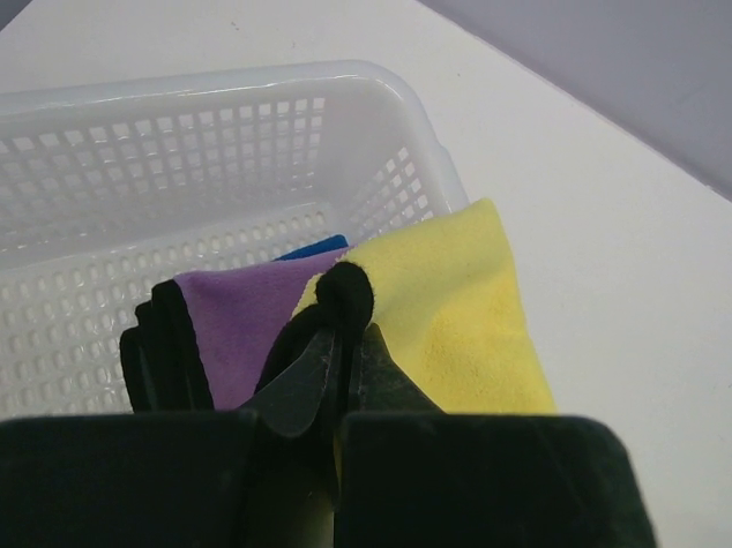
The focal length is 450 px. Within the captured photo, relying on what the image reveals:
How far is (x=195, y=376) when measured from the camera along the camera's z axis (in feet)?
0.77

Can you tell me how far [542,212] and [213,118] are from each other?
283 mm

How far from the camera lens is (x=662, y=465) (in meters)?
0.36

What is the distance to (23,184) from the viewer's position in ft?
0.75

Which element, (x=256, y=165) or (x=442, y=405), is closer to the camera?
(x=442, y=405)

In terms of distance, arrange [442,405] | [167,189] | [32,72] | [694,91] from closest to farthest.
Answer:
1. [442,405]
2. [167,189]
3. [32,72]
4. [694,91]

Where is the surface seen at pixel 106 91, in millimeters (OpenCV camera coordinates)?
(-120, -85, 210)

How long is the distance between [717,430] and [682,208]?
210mm

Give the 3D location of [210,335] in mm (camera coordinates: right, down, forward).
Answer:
(-81, 32, 236)

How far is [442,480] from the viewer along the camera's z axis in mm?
31

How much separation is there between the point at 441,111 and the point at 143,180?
0.827 ft

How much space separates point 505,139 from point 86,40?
0.34m

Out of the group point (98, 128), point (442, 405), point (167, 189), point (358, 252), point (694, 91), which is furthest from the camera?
point (694, 91)

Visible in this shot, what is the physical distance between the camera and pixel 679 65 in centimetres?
37.1

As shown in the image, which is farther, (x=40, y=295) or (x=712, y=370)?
(x=712, y=370)

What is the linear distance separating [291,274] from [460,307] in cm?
11.2

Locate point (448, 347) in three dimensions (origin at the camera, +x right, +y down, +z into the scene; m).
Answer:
(0.031, 0.028, 0.171)

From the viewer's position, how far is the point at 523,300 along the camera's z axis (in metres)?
0.37

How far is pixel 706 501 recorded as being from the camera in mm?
359

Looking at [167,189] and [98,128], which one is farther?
[167,189]

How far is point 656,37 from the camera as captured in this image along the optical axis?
35.9cm

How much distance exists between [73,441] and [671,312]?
1.562ft

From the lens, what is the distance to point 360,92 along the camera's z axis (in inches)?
10.06
